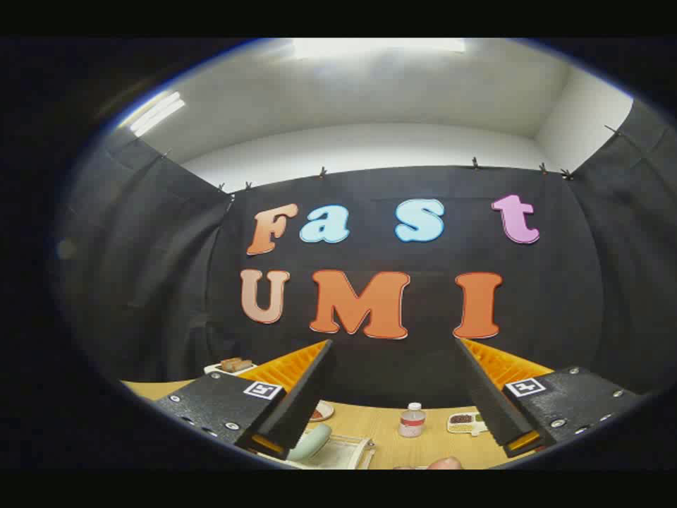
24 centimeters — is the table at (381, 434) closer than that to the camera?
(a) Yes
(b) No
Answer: b
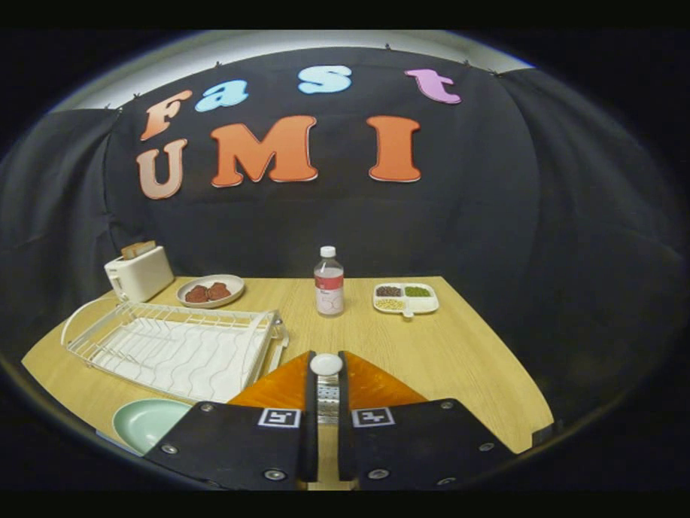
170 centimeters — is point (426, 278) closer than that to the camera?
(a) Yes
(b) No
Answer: a
